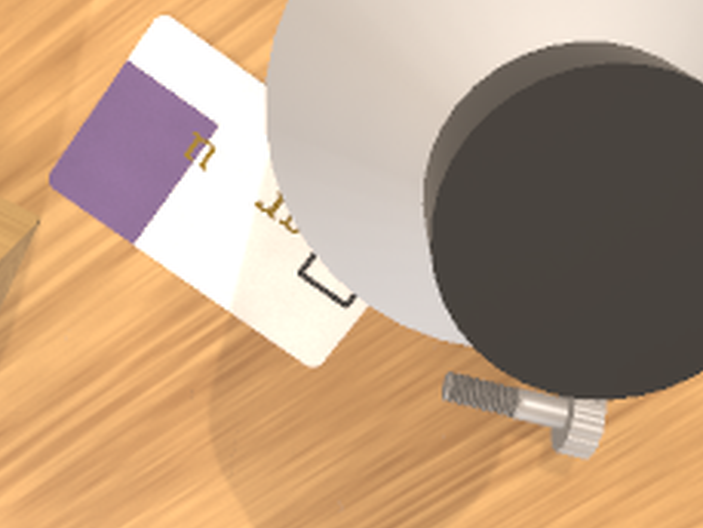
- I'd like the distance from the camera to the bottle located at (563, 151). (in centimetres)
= 9.4
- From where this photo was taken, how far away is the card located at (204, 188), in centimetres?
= 28.2
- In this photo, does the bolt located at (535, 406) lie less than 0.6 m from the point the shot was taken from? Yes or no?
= Yes.
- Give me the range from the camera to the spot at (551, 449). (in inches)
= 12.0
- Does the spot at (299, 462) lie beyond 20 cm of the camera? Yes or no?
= Yes.
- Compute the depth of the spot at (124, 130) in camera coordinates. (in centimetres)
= 27.8
